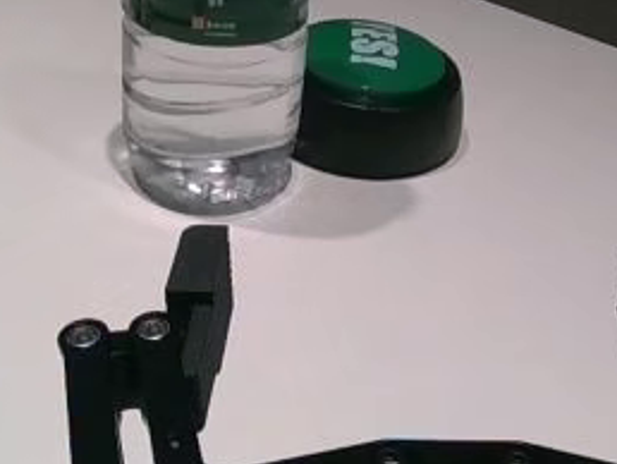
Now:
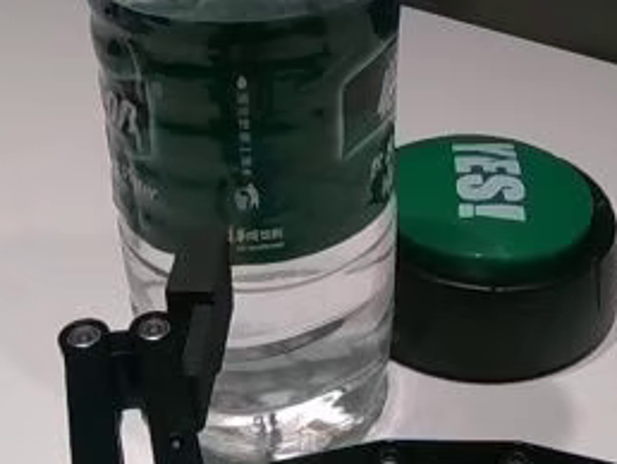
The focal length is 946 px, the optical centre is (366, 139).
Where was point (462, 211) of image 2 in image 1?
[353, 59]
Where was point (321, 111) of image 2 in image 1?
out of view
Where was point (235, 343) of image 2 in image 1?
[193, 110]
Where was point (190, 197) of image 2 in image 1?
out of view
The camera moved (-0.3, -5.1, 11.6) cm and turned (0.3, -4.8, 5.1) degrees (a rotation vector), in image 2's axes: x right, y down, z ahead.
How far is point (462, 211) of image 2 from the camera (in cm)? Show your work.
Same point in image 1: (353, 59)
Lens distortion: small
Without the rotation = (353, 59) rotated by (-0.3, 4.8, -5.1) degrees = (425, 62)
Shift in y = 62 - 211 = -149 px
Pixels from centre = 62 - 139 = -77 px
Depth = (focal length * move down - pixels from centre * move ahead) / shift = (946 * (-5.1) - (-77) * 11.6) / (-149) = (-4824.6 - (-893.2)) / (-149) = -3931.4 / (-149) = 26.4 cm
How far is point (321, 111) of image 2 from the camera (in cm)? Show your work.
Same point in image 1: out of view, so can't triangulate
Depth by eye ~ 18.9 cm
